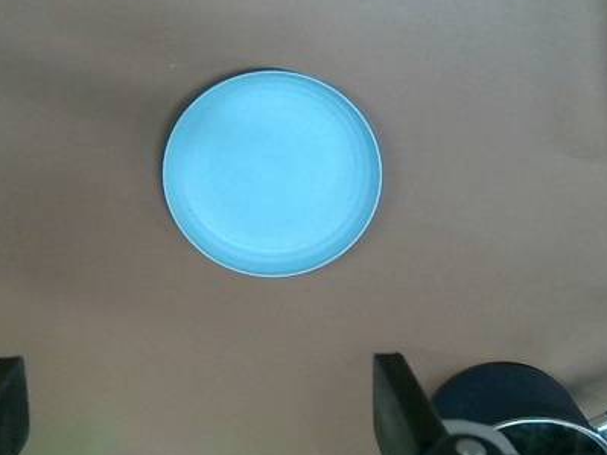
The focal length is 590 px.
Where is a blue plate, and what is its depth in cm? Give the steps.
Location: (271, 174)
Edges: (162, 174), (382, 174)
Size in pixels = 382 − 162 = 220 px
Physical size ≈ 20.4 cm
Distance = focal length × physical size ÷ size in pixels = 590 × 20.4 ÷ 220 = 54.7 cm
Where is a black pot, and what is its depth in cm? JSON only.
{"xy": [507, 397], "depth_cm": 55.5}
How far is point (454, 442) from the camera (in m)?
0.108
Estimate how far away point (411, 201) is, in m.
0.559
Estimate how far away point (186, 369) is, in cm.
62.9
